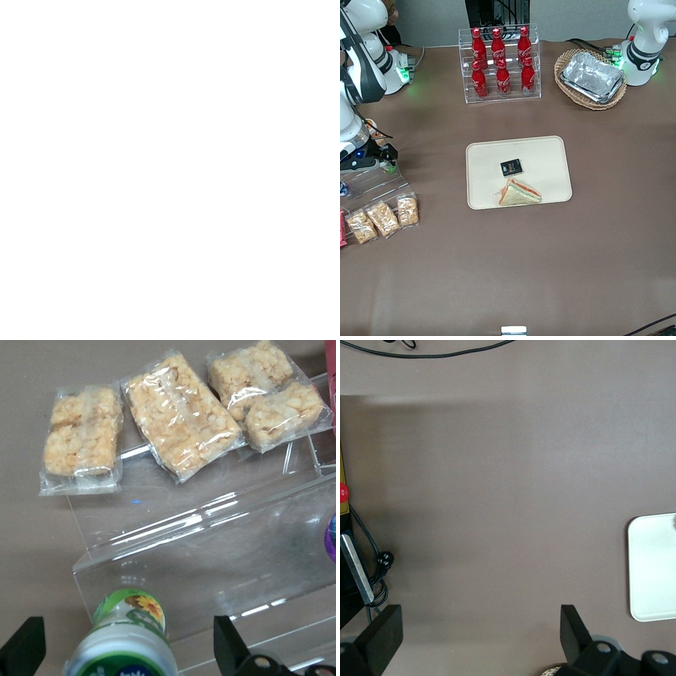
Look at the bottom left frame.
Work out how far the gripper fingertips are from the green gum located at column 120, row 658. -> roughly 3.1 cm
